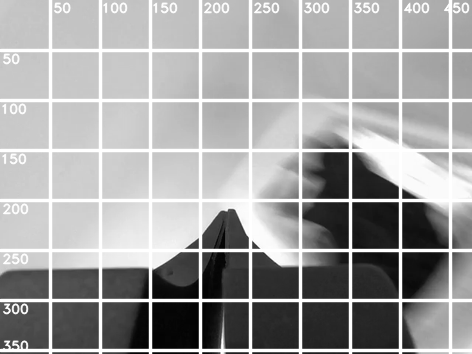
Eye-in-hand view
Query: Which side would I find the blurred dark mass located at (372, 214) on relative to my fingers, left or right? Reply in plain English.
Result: Relative to the gripper, the blurred dark mass located at (372, 214) is on the right.
